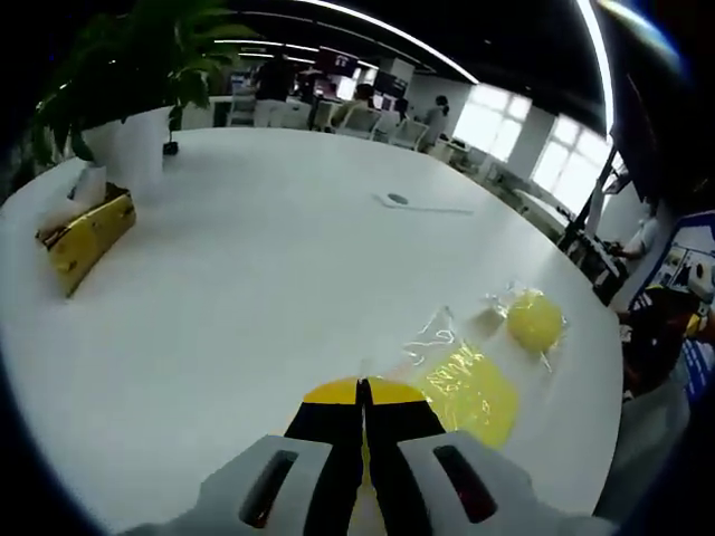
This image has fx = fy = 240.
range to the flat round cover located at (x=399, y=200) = 42.9 cm
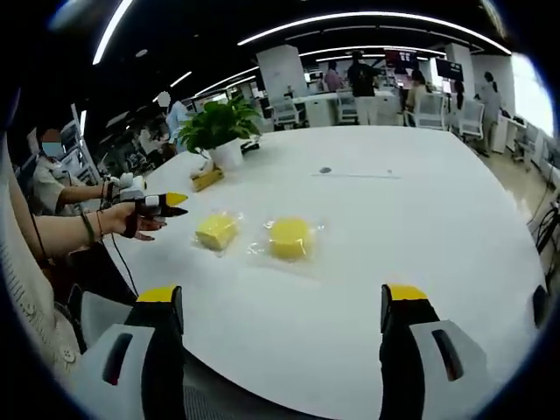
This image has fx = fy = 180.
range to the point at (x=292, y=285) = 29.8 cm
